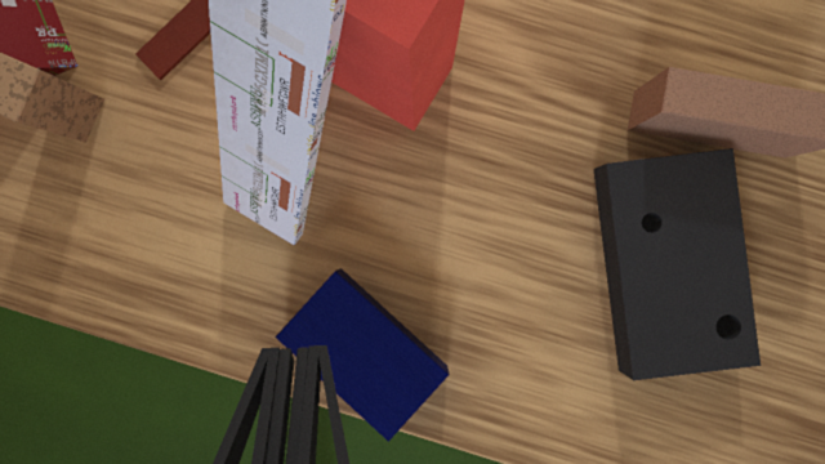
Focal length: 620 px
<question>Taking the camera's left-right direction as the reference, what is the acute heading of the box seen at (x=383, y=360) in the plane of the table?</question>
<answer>Approx. 42 degrees.</answer>
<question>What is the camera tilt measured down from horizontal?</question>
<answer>Approx. 89 degrees.</answer>
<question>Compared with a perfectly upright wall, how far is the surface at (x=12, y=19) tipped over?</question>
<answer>Approx. 42 degrees.</answer>
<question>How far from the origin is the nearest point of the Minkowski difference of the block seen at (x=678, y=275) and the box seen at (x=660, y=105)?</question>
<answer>Approx. 0.6 cm.</answer>
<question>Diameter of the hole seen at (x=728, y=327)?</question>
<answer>Approx. 1.4 cm.</answer>
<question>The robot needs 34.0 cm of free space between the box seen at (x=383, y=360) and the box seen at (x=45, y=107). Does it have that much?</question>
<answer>No.</answer>
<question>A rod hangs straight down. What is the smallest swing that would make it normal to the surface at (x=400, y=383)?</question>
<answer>Approx. 0 degrees.</answer>
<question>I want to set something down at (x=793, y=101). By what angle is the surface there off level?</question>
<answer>Approx. 0 degrees.</answer>
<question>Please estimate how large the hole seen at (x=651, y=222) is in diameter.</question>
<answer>Approx. 1.2 cm.</answer>
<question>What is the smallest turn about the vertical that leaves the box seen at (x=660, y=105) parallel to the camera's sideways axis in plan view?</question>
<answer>Approx. 10 degrees.</answer>
